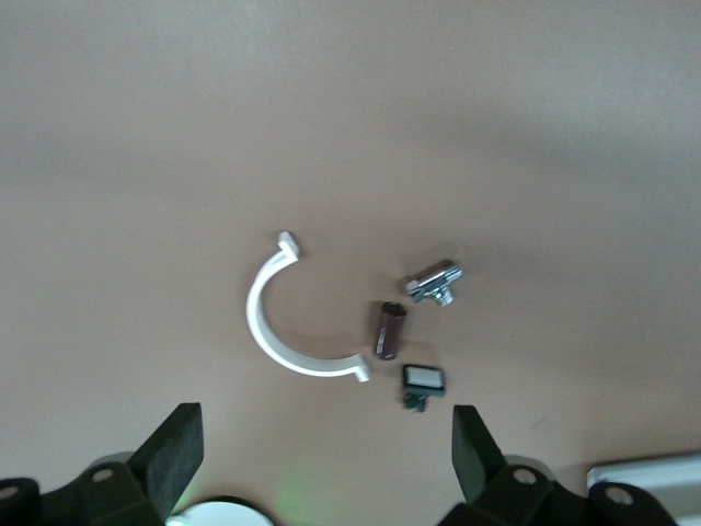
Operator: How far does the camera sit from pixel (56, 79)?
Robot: 38.9 cm.
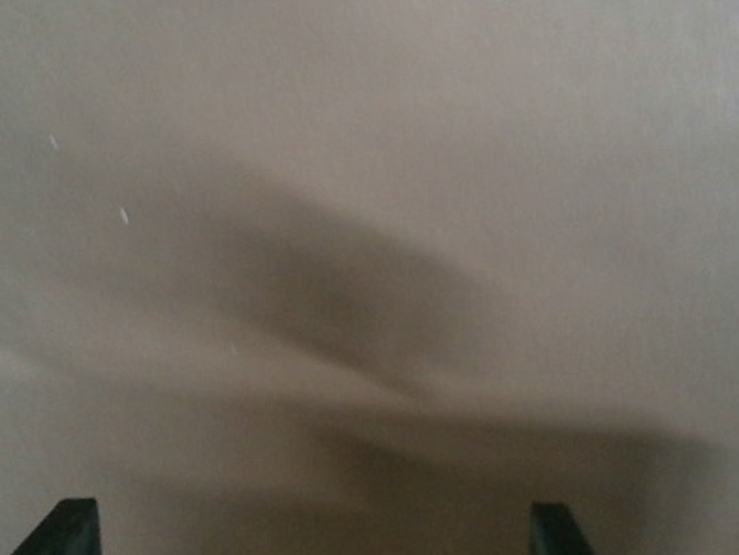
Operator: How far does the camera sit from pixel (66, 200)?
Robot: 19.0 cm.
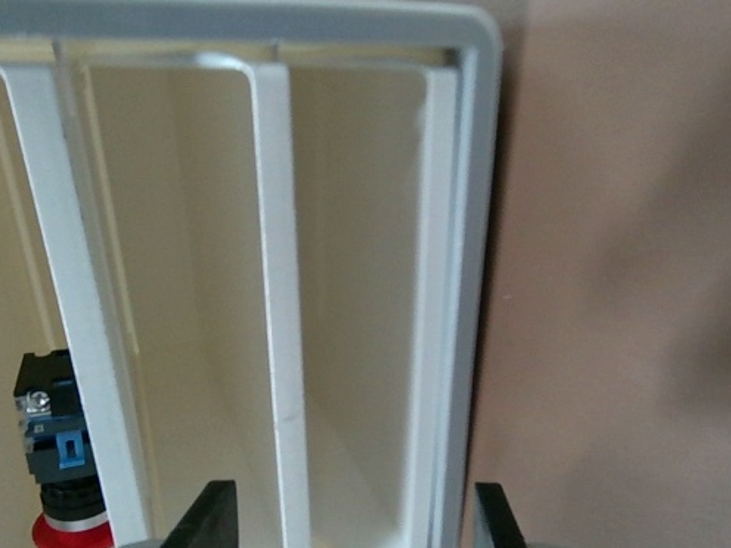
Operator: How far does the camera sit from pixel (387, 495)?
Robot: 30.0 cm.
